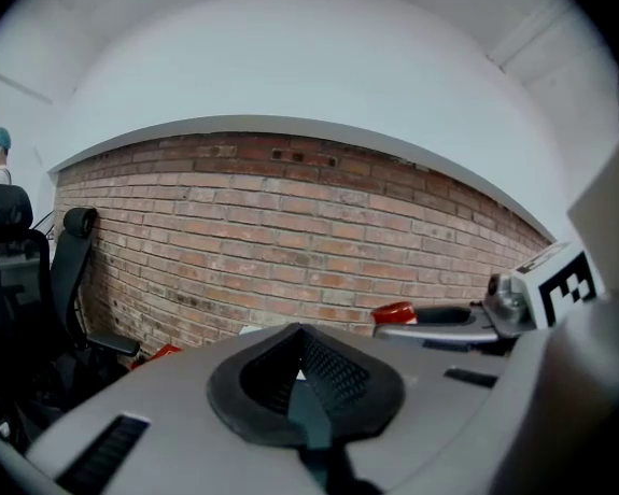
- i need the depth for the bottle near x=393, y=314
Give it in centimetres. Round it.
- It's roughly 14 cm from the lens.
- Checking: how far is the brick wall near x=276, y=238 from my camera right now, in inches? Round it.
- The depth is 21 in.
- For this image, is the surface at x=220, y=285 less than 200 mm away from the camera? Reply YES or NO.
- NO
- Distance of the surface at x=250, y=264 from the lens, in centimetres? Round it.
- Somewhere near 53 cm.
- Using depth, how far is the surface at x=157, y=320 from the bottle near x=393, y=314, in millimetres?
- Around 894 mm, point to point.
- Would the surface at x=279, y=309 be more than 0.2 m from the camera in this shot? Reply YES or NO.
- YES
